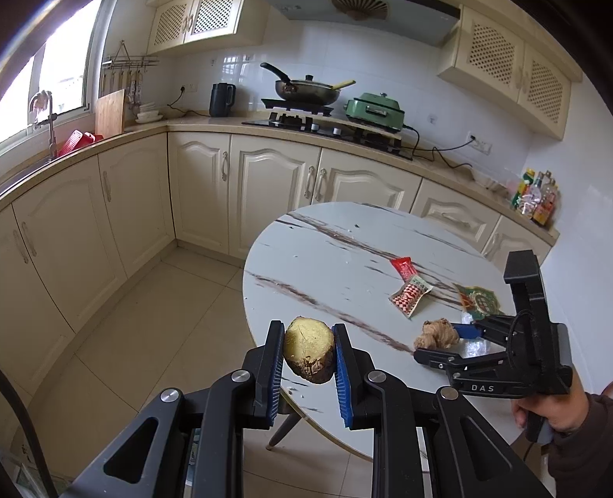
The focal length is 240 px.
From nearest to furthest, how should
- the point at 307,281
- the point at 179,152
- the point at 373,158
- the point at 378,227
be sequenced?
the point at 307,281, the point at 378,227, the point at 373,158, the point at 179,152

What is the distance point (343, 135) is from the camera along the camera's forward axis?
3.955ft

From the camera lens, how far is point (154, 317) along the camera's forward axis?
3.502ft

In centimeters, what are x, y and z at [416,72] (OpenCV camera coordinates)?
(65.4, -107.8, 112.8)

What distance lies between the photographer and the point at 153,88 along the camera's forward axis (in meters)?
1.335

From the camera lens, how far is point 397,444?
0.044m

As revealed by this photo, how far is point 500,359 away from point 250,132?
3.931 ft

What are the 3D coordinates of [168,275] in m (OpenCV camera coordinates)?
(-0.820, 0.140, 1.332)

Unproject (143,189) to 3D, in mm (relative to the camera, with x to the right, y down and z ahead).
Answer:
(-840, -328, 1090)

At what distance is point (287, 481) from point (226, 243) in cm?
129.3

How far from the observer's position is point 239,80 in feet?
4.741

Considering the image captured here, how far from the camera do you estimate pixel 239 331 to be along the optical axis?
3.676 feet

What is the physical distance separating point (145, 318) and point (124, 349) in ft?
0.693

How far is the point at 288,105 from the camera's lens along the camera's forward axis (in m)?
1.110

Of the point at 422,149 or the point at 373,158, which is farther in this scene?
the point at 422,149

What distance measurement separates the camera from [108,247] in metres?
0.943

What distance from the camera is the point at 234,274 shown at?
4.742 ft

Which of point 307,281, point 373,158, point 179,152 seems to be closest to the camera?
point 307,281

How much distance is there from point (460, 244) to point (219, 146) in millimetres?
1140

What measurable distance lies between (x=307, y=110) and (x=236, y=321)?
1.104m

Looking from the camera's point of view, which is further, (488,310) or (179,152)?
(179,152)

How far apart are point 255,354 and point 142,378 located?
3.580 ft

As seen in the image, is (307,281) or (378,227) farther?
(378,227)
